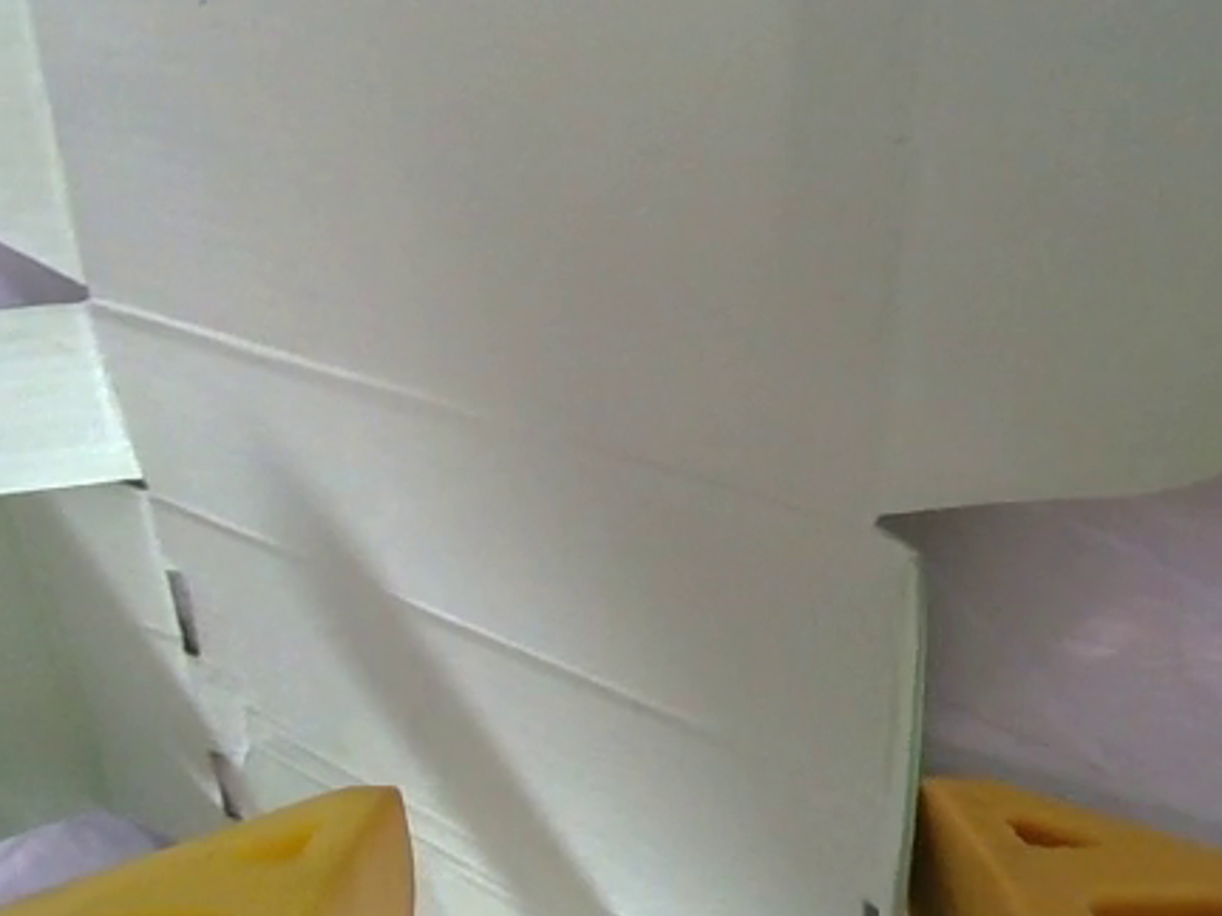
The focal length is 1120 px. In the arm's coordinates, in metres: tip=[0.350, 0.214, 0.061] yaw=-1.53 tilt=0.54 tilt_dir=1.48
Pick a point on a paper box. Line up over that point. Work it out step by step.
Paper box: pixel (599, 174)
Where the gripper would land: (857, 593)
Offset right in the picture ≈ -0.034 m
Offset up in the picture ≈ 0.045 m
Picture right, in the arm's axes = (cos(yaw), sin(yaw)) = (cos(-1.53), sin(-1.53)) = (0.041, -0.999)
Picture up, in the arm's axes = (-sin(yaw), cos(yaw)) = (0.999, 0.041)
Move = offset right × picture right + offset up × picture up = -0.034 × (0.041, -0.999) + 0.045 × (0.999, 0.041) = (0.044, 0.036) m
Target = tip + move = (0.350, 0.214) + (0.044, 0.036) = (0.394, 0.250) m
Distance to move = √(0.044² + 0.036²) = 0.057 m
Lined up to begin with (within 0.02 m)? 0.057 ≥ 0.02, so no
